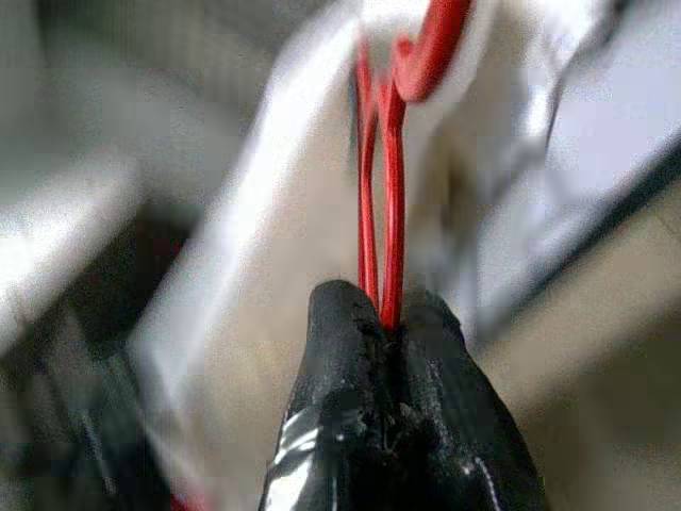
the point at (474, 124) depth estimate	27 centimetres
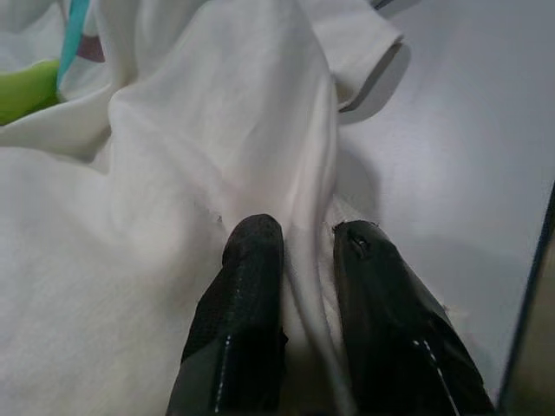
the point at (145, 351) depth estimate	8 centimetres
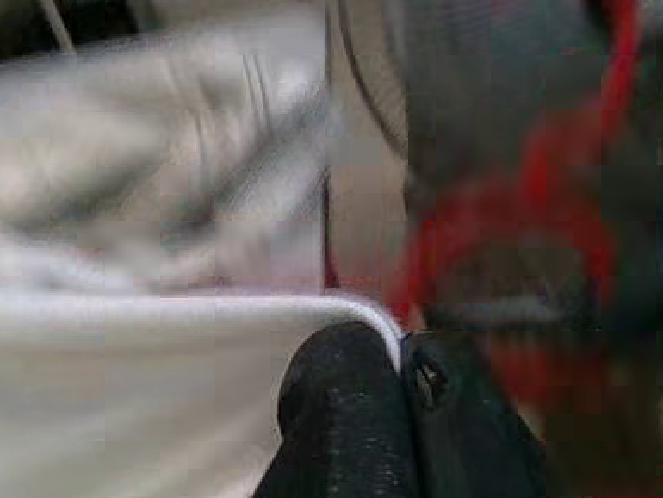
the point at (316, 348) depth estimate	9 centimetres
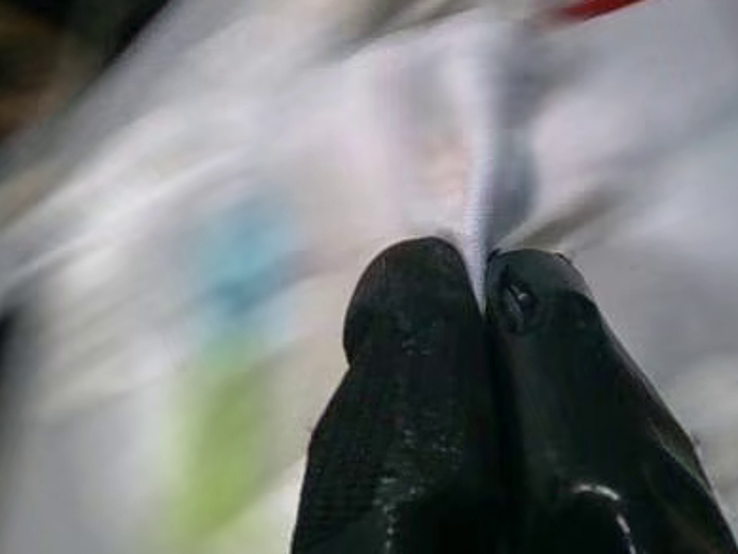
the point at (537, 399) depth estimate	7 centimetres
